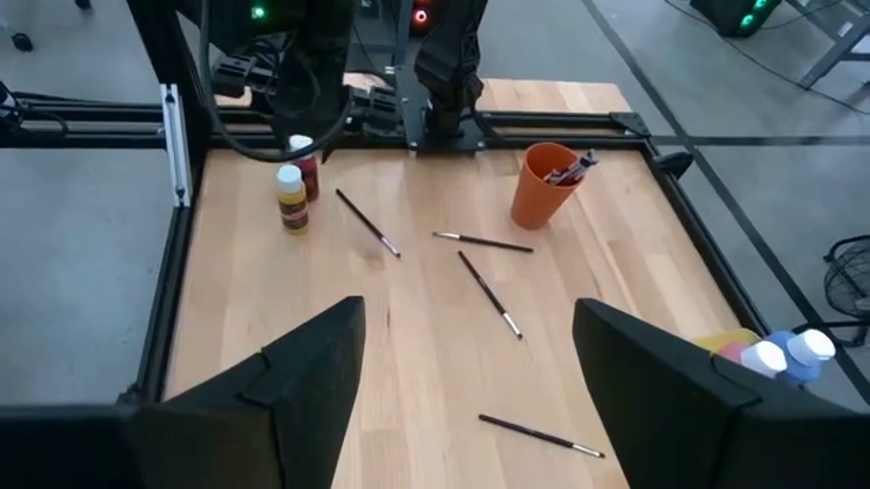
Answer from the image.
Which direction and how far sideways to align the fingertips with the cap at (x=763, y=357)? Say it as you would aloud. right by two hundred seventy-nine millimetres
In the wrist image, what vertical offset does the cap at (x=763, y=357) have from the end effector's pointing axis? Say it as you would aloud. down by one hundred seventy-five millimetres
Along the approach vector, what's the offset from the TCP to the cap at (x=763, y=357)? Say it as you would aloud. two hundred twenty-eight millimetres
